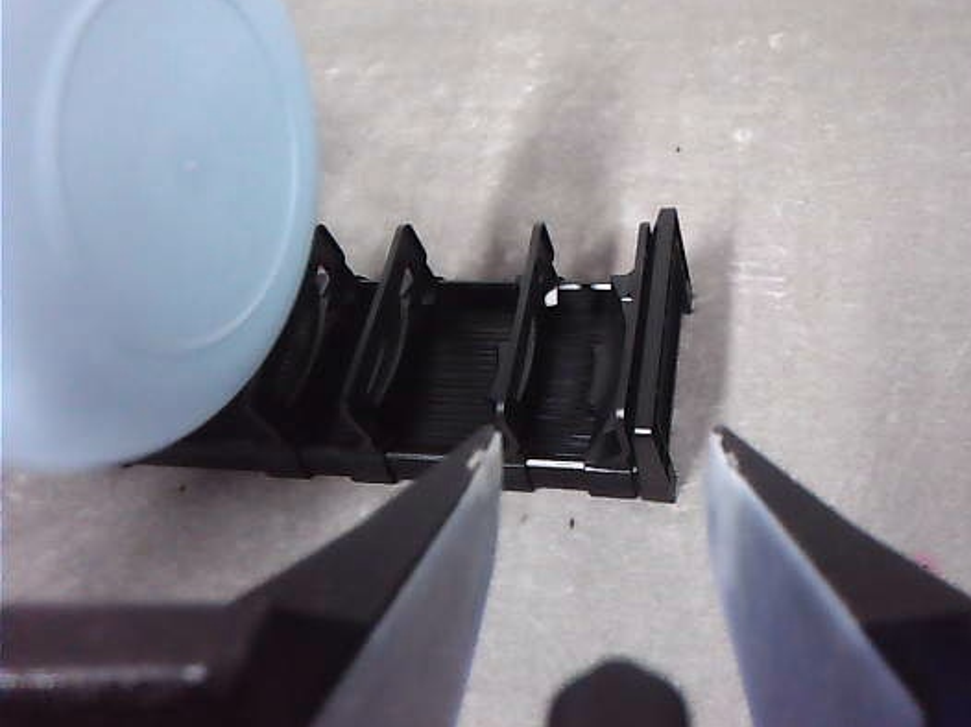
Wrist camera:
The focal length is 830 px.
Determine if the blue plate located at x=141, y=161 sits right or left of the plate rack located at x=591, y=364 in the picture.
left
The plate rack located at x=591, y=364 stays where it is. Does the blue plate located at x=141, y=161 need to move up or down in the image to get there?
down
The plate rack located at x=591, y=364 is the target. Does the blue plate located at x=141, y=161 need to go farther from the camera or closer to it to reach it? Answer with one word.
farther
